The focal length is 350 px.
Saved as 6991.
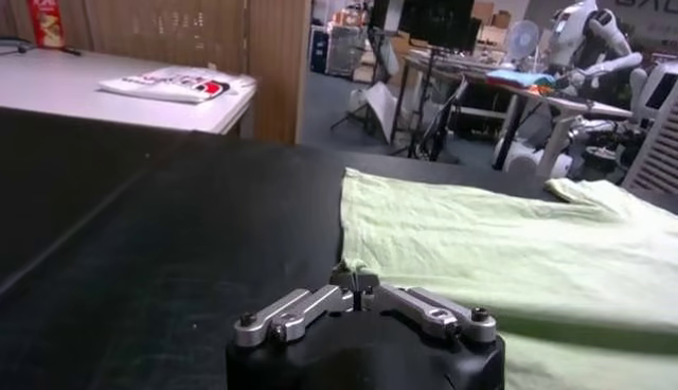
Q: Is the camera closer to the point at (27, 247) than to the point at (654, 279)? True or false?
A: true
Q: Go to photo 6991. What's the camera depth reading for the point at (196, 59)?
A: 120.5 centimetres
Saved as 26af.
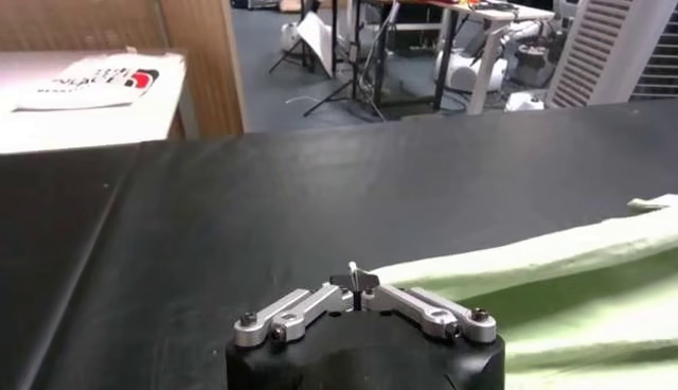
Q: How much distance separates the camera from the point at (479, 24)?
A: 330.9 centimetres
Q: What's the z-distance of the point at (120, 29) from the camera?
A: 108.5 centimetres
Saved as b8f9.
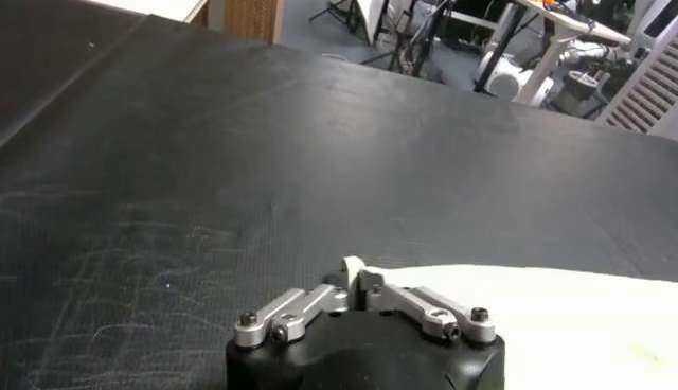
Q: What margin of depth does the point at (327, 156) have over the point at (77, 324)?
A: 15.3 centimetres
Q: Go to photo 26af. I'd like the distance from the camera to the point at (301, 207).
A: 43.2 centimetres
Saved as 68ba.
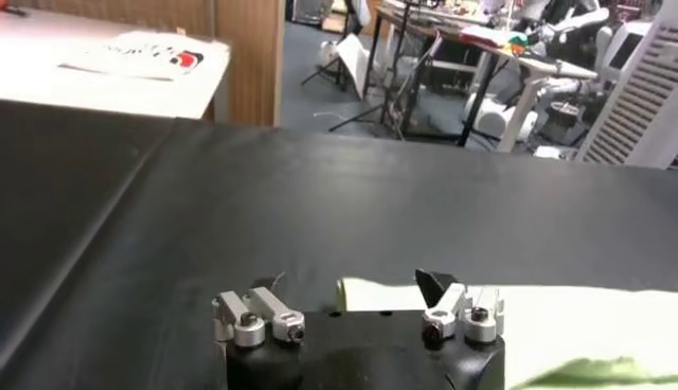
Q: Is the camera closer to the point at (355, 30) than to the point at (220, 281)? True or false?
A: false
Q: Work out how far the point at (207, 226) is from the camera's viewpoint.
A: 34.9 centimetres
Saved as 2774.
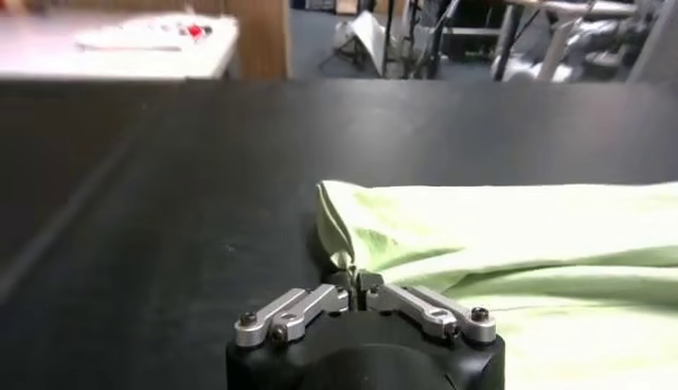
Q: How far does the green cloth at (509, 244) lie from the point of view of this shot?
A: 24.4 centimetres
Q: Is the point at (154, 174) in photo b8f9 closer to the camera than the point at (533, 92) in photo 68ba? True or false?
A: true
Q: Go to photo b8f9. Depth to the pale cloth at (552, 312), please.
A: 24.8 centimetres
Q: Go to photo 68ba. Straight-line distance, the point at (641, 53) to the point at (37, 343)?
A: 186.6 centimetres
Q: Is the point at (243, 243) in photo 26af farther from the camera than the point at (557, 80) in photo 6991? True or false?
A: false
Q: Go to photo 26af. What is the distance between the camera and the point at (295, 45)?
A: 335.2 centimetres
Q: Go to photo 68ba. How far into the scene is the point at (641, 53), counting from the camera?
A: 132.8 centimetres
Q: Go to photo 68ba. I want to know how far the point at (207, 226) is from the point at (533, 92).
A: 180.3 centimetres
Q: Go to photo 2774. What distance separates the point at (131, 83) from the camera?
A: 50.7 centimetres
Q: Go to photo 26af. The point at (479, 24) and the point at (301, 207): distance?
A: 359.6 centimetres
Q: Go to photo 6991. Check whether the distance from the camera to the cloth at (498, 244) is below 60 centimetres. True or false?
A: true
